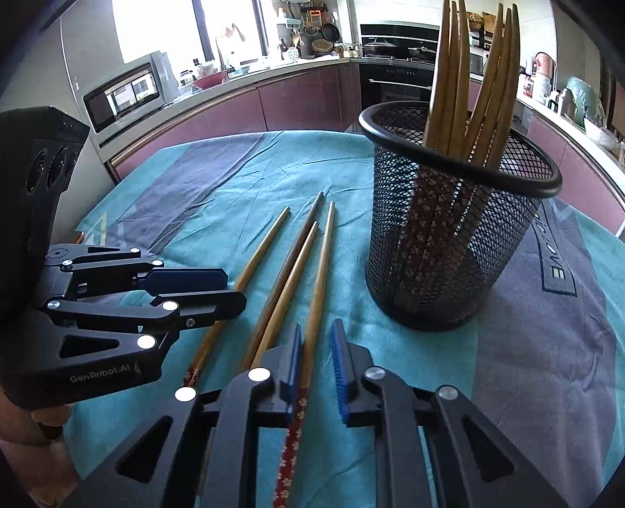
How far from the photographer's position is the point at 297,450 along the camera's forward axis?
89 millimetres

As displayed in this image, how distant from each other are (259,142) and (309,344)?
0.279m

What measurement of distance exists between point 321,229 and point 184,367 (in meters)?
0.136

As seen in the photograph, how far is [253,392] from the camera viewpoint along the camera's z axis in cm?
6.8

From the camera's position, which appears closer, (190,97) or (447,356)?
(447,356)

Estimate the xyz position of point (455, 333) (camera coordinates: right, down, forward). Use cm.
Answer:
(8.0, 3.6, 11.6)

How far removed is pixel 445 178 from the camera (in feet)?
0.204

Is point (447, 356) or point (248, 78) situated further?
point (248, 78)

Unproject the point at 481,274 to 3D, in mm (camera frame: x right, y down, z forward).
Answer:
(73, 2, 86)

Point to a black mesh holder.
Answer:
(449, 242)

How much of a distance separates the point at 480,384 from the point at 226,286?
16.8 cm

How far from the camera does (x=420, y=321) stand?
4.66 inches

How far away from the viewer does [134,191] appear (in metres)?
0.297

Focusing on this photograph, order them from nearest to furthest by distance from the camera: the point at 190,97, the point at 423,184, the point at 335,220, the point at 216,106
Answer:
1. the point at 423,184
2. the point at 335,220
3. the point at 190,97
4. the point at 216,106

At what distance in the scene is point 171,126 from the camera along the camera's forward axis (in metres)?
0.558

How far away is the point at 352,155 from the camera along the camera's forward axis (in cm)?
24.4

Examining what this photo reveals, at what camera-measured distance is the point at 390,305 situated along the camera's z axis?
0.414 ft
